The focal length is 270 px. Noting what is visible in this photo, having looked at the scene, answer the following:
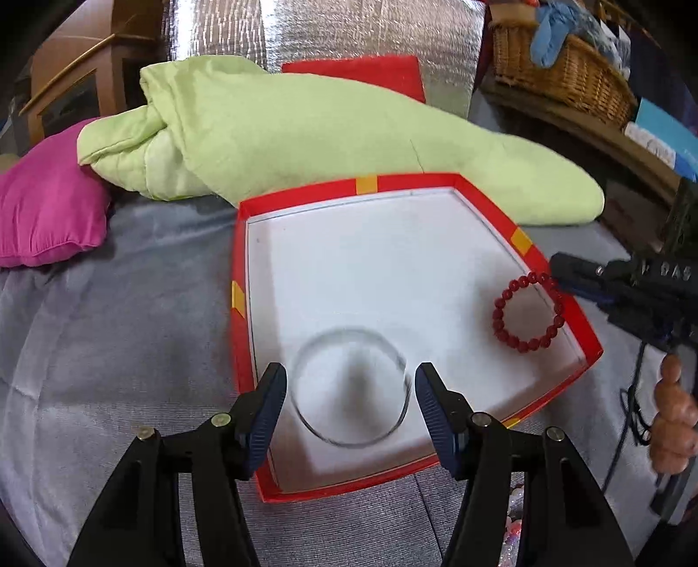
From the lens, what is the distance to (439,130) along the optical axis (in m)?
0.261

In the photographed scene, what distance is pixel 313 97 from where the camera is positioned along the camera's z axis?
22.1 centimetres

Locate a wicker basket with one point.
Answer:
[563, 70]

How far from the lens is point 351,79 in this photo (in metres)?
0.564

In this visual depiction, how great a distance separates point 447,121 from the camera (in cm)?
26.7

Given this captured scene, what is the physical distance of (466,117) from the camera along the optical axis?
0.703 meters

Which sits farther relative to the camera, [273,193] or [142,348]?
[273,193]

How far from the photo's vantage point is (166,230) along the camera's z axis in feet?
0.944

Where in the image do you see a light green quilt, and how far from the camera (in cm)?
[306,131], 22.7 cm

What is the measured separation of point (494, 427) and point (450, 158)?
1.003ft

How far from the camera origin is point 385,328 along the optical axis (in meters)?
0.194

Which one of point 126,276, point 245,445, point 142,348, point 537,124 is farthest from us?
point 537,124

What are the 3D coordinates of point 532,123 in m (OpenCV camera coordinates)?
(0.701, -0.670, 0.670)

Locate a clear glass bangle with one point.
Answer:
(314, 430)

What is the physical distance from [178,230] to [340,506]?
34.6cm

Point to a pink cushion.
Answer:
[48, 205]

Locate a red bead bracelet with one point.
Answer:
(528, 312)

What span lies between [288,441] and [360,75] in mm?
833

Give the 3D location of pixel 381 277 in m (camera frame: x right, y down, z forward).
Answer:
(0.028, -0.019, 0.227)

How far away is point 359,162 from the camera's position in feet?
0.841

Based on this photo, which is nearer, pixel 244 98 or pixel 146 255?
pixel 244 98

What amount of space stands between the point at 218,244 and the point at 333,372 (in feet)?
0.655
